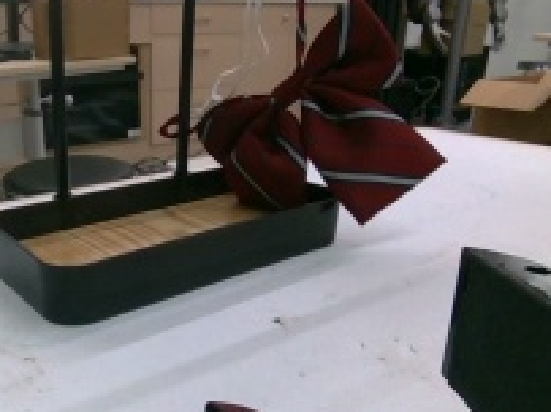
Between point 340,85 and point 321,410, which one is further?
point 340,85

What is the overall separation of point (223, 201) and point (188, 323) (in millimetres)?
158

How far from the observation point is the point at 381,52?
0.368 metres

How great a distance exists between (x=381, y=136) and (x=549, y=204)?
19.2 cm

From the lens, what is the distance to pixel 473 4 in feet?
12.396

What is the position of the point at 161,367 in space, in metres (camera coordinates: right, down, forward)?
(-0.046, 0.066, 0.234)

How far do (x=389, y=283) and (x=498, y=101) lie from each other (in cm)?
210.0

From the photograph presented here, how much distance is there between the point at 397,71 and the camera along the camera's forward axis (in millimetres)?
375

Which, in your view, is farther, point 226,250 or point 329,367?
point 226,250

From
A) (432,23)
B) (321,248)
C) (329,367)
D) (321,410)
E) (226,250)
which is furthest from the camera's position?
(432,23)

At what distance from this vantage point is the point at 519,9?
184.11 inches

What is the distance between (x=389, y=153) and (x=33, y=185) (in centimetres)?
106.7

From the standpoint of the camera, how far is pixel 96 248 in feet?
1.061

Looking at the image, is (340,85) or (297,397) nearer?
(297,397)

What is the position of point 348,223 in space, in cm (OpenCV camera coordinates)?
(4.7, 1.3, 41.8)

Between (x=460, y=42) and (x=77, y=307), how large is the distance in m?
3.537

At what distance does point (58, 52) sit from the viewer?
31.5 cm

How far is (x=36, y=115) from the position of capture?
1964 mm

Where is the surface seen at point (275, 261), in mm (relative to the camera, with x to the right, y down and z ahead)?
(-1, 32, 344)

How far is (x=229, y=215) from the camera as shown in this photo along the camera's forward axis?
39.1cm

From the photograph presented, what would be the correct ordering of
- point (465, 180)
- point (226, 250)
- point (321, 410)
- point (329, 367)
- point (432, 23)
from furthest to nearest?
point (432, 23) > point (465, 180) > point (226, 250) > point (329, 367) > point (321, 410)

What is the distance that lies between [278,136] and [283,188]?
0.107 feet

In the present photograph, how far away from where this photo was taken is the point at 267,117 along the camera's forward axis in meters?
0.382
